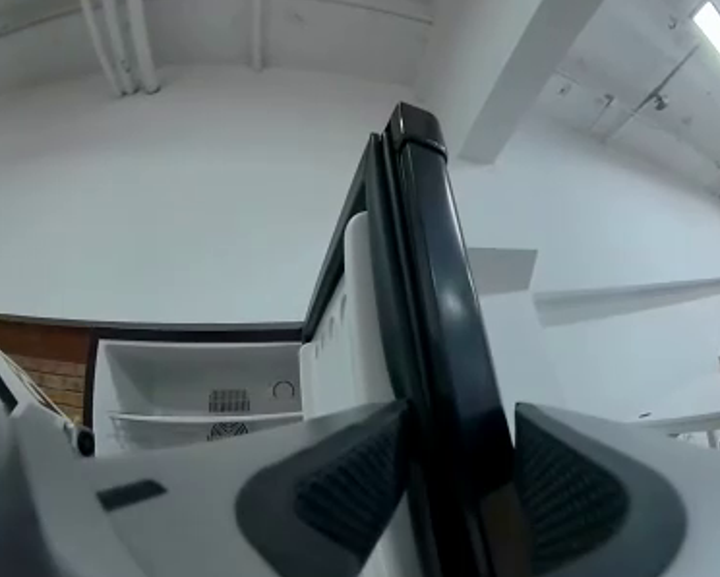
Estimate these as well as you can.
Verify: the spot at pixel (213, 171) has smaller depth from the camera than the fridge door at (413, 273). no
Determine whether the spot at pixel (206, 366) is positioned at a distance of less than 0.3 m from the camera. no
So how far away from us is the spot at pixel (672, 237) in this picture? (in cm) 161.2 cm
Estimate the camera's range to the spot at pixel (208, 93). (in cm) 156.2 cm
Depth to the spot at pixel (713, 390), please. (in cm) 74.8 cm
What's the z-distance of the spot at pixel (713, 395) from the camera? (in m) 0.684 m
